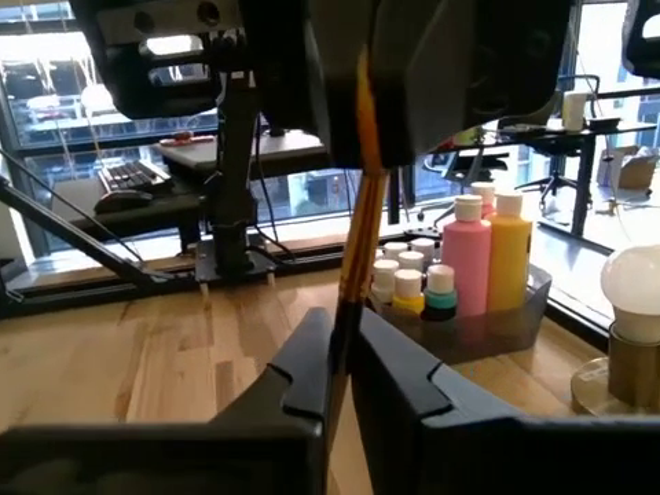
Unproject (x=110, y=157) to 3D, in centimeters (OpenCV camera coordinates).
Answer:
(-167.5, -68.7, 329.4)

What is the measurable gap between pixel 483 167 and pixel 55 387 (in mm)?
3260

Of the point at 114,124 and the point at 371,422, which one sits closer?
the point at 371,422

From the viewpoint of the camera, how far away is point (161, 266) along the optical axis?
77.1cm

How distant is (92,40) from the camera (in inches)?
4.88

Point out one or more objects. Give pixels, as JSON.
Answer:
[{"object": "thin orange-handled paintbrush", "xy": [362, 206]}]

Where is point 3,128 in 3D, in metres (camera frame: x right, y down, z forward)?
(-2.357, -0.858, 3.051)

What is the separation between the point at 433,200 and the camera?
12.469ft

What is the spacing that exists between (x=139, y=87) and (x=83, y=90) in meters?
3.666

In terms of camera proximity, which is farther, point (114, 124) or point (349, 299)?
point (114, 124)

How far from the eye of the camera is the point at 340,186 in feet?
11.870

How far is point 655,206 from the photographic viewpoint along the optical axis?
363.3cm

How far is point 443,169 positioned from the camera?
10.948ft

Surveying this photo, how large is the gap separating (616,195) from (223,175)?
154.53 inches

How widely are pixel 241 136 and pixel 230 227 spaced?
187 mm

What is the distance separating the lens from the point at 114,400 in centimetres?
44.5

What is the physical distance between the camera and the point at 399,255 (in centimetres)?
50.4

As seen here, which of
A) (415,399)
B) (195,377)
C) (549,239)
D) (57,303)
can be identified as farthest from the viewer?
(549,239)
